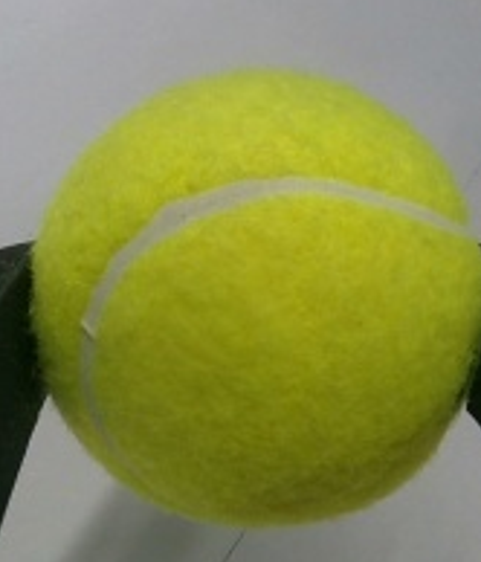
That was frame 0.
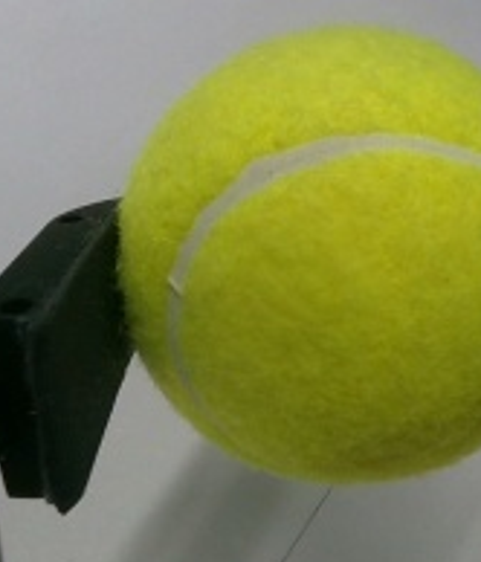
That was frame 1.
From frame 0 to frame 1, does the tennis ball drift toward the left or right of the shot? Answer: Right.
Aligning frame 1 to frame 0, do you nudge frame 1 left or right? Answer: Left.
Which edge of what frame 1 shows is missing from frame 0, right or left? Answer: Left.
